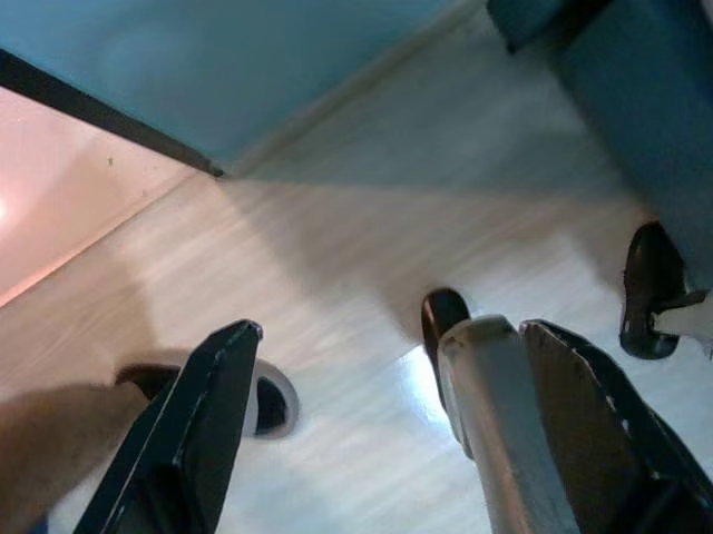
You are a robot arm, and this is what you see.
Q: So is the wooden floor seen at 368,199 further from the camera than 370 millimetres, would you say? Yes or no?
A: yes
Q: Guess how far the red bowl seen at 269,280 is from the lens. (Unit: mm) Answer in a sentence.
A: No red bowl in view, so I can't say.
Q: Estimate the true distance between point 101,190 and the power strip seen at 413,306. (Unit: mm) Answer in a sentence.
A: I can't see the power strip here.
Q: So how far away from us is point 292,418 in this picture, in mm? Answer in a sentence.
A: The distance between the lens and point 292,418 is 647 millimetres.
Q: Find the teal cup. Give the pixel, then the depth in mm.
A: The camera can't see the teal cup from here.
